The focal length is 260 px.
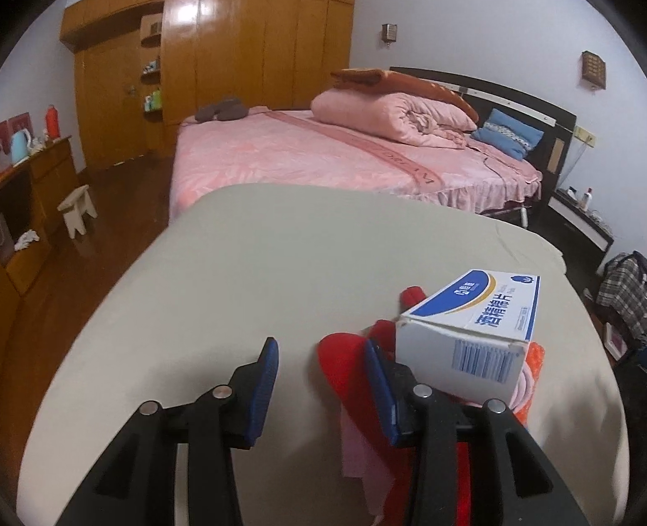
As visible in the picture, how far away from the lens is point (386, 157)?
75.0cm

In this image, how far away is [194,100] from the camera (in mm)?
2092

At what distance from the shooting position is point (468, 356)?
7.5 centimetres

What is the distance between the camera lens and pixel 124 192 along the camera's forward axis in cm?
166.6

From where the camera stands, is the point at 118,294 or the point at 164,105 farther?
the point at 164,105

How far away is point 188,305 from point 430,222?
27.9cm

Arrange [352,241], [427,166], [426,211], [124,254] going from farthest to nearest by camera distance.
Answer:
[124,254]
[427,166]
[426,211]
[352,241]

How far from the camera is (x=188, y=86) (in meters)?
1.962

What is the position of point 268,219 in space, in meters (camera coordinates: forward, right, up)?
(0.271, -0.060, 0.047)

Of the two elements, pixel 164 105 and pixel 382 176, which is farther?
pixel 164 105

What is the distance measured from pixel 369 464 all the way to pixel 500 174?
4.210 feet

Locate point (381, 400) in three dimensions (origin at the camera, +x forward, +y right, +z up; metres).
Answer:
(0.080, 0.021, -0.049)

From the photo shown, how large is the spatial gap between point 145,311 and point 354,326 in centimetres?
16.3

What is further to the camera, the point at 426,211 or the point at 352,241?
the point at 426,211

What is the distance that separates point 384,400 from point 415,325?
0.031 metres

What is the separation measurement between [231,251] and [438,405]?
21.0 centimetres

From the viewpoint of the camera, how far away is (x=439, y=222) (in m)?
0.298

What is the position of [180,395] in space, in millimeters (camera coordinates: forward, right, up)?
(119, -85, -78)

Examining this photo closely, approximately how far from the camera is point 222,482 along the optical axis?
0.124 feet

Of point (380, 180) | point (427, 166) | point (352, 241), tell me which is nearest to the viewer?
point (352, 241)

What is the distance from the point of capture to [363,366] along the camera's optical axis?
11.8cm

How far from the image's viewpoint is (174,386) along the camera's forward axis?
0.123m

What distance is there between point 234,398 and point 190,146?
3.185 ft
